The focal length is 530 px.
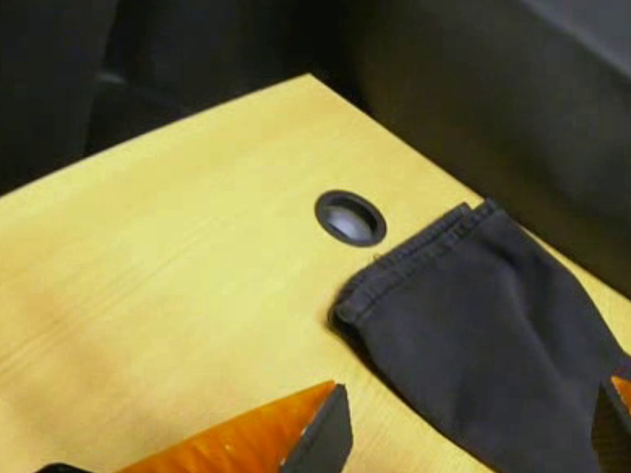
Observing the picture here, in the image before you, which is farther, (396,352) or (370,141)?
(370,141)

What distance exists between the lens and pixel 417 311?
1.019 ft

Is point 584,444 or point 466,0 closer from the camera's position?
point 584,444

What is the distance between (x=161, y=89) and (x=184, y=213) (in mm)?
359

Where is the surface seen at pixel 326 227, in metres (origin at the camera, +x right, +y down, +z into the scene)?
(0.007, -0.007, 0.348)

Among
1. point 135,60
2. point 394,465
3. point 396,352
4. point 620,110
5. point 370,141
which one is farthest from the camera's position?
point 135,60

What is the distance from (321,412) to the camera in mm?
136

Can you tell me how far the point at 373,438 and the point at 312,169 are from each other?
8.94 inches

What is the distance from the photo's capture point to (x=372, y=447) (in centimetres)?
24.4

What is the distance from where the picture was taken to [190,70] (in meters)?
0.576

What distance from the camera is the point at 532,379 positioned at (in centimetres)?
30.0

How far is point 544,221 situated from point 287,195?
244 millimetres

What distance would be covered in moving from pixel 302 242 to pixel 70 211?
14.8 centimetres

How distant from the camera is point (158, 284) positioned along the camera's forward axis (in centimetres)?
27.1

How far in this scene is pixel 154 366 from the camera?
237mm

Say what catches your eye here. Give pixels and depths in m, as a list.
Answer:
- cuff [448, 274]: 0.341 m

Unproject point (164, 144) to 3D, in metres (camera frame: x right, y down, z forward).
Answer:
(-0.107, -0.067, 0.344)

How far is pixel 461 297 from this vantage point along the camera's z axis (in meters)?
0.331
